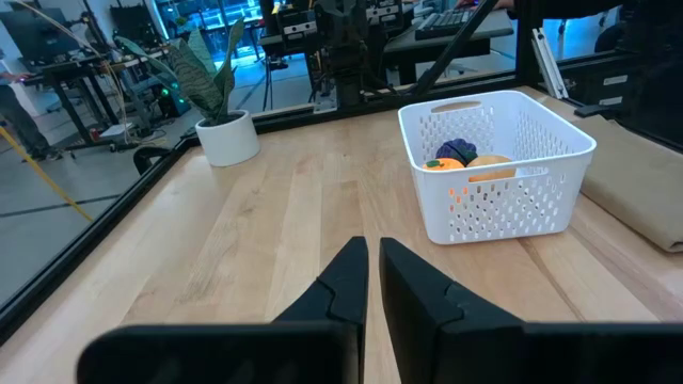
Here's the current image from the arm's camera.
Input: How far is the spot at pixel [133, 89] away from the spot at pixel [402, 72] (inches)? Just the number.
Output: 138.2
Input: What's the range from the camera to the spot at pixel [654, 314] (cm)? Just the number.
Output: 23.5
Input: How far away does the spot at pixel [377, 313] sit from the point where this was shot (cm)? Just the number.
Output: 27.8
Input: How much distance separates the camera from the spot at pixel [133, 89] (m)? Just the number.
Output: 3.574
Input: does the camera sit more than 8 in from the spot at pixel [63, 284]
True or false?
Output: True
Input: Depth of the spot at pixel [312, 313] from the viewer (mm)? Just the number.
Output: 61
